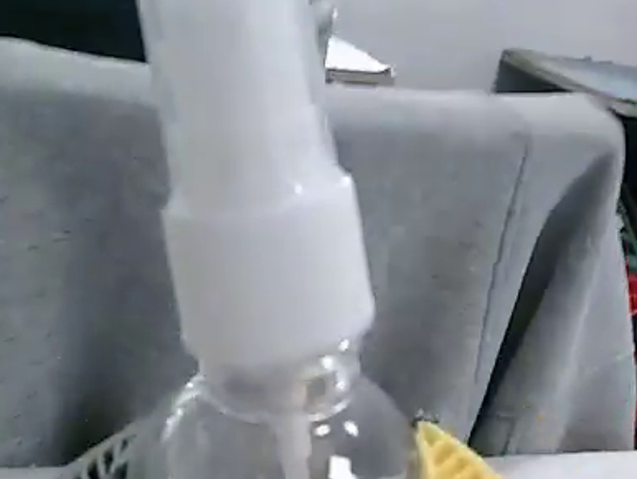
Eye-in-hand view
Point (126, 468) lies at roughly 13.6 centimetres from the camera.
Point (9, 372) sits 30.8 centimetres from the camera.
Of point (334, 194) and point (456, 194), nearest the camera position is point (334, 194).
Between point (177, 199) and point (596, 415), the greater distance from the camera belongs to point (596, 415).
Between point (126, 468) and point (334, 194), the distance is 6.6 centimetres.
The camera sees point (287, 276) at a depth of 11.3 centimetres.
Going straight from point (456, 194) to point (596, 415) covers 17.7 centimetres.
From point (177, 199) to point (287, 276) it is 2.2 centimetres.
